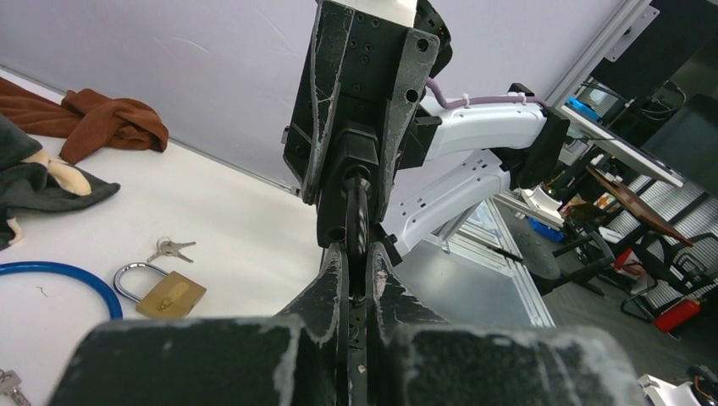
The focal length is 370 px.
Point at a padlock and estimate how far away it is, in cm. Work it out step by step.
Position in the image: (170, 300)
Edge pixels: (114, 279), (195, 304)
Span in pixels = sqrt((195 - 114)**2 + (304 - 279)**2) = 85 px
Physical span ~ 9.8 cm
Distance from the camera = focal length * physical span / span in pixels = 370 * 9.8 / 85 = 42.7 cm
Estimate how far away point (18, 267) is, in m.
0.39
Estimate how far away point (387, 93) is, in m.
0.24
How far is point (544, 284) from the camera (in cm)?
136.3
